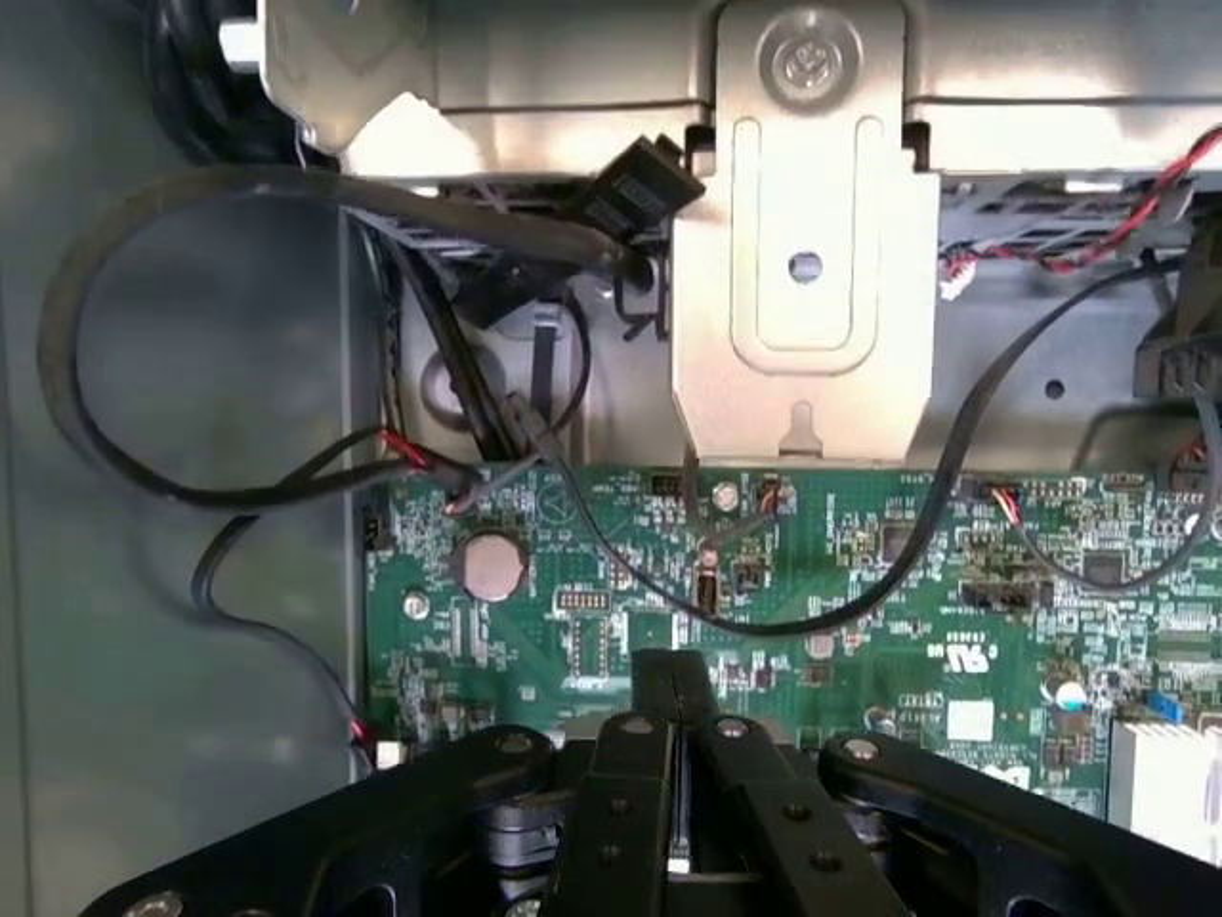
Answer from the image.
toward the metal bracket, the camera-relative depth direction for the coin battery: closer
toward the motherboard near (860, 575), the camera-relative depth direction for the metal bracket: farther
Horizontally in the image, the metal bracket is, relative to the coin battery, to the right.
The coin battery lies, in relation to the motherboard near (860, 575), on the left side of it in the image.
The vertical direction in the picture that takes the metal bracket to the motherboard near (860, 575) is down.
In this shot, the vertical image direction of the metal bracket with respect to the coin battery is up.
